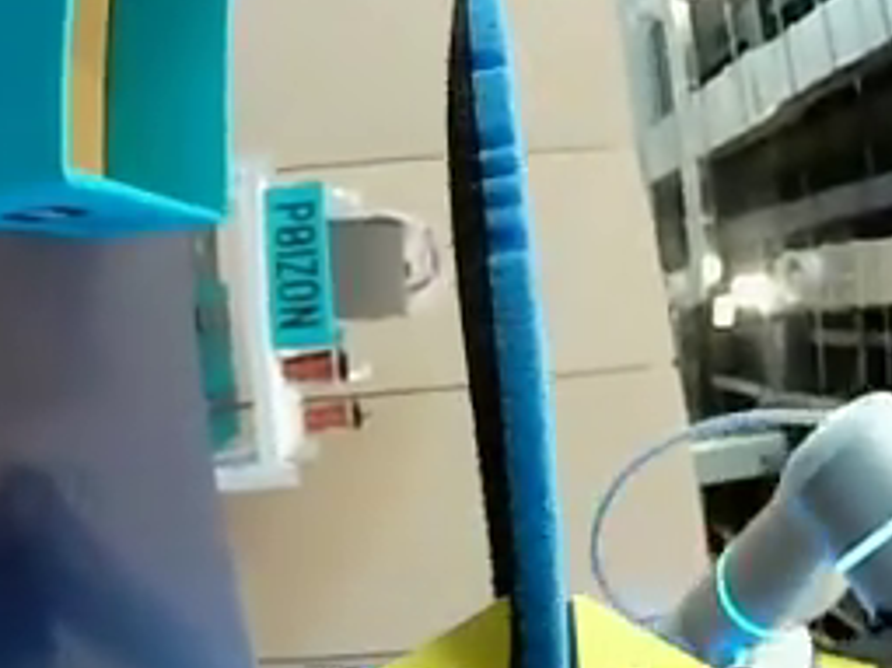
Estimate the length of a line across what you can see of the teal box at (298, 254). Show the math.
Actual span ≈ 41.0 cm
Edge pixels: (293, 183), (305, 350)
Span in the image = √((305 - 293)² + (350 - 183)²) = 167 px
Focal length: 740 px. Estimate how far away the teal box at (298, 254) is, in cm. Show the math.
Distance from the camera = focal length × actual span / span in the image = 740 × 41.0 / 167 = 181.7 cm
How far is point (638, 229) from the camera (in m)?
2.455
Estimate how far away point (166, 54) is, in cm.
63.5
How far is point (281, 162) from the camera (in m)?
2.359
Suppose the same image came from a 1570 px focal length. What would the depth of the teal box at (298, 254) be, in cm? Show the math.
Distance from the camera = focal length × actual span / span in the image = 1570 × 41.0 / 167 = 385.4 cm
